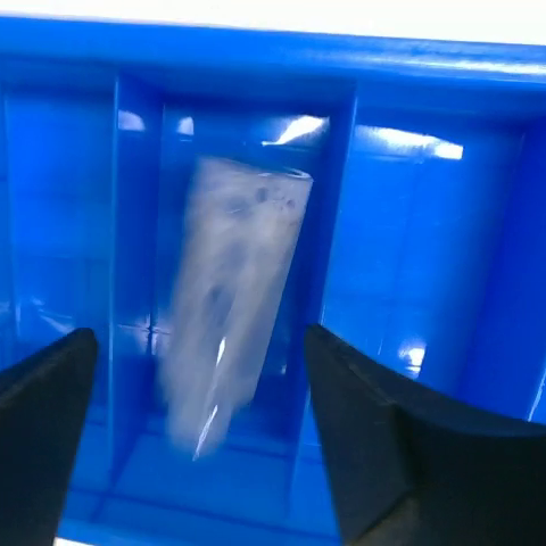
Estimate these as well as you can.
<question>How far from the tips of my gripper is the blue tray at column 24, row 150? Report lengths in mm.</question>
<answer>approx 144 millimeters</answer>
